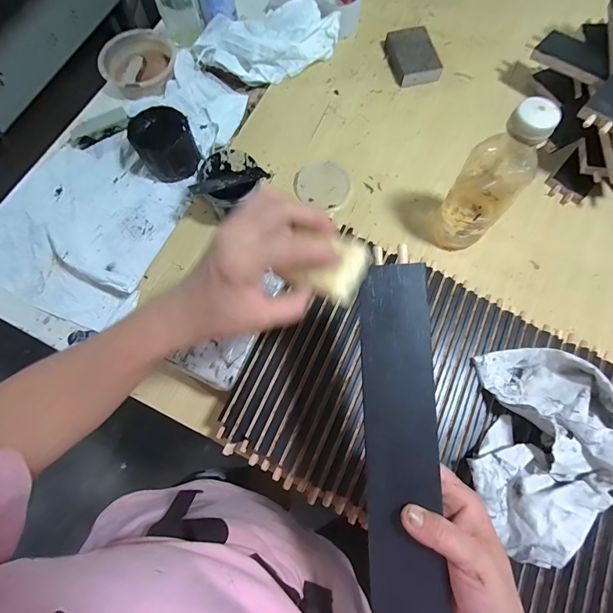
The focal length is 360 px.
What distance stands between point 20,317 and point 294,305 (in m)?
0.447

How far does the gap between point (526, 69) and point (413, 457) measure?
69.3 cm

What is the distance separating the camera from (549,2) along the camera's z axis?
691 mm

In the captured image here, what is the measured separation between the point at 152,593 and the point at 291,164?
54.1 centimetres

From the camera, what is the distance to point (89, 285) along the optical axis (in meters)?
0.516

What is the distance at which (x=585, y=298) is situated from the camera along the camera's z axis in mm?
494

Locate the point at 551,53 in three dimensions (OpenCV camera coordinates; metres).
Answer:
(0.366, -0.378, 0.531)

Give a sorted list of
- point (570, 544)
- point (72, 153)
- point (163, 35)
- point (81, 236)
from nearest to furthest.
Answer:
point (570, 544) < point (81, 236) < point (72, 153) < point (163, 35)

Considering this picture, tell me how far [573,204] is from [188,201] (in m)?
0.593

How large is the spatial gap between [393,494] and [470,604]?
0.080m

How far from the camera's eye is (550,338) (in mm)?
427

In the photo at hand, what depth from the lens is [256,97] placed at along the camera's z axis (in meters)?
0.623

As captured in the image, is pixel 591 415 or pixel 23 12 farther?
pixel 23 12

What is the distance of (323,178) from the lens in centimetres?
54.6

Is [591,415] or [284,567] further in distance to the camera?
[591,415]

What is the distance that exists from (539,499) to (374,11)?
80.0 cm

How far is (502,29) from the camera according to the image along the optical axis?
657 mm

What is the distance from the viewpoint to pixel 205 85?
61.4cm

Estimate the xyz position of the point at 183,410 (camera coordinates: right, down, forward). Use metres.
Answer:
(-0.158, 0.134, 0.457)

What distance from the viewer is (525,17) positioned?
2.203 feet

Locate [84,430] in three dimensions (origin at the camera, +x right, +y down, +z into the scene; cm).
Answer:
(-19.1, 10.6, 30.6)

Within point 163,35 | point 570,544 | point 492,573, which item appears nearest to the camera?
point 492,573

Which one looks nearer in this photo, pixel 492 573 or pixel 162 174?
pixel 492 573
